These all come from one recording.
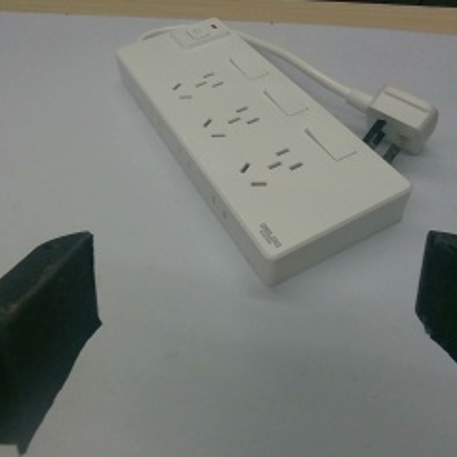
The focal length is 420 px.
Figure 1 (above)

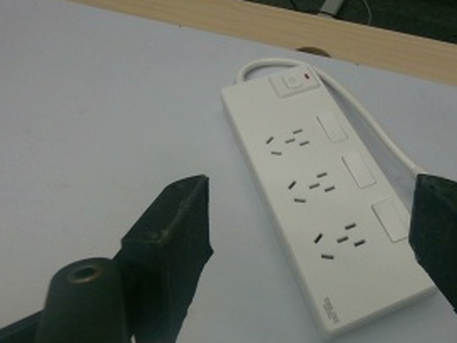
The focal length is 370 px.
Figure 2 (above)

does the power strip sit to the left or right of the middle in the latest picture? right
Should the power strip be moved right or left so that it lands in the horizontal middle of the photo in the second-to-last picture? left
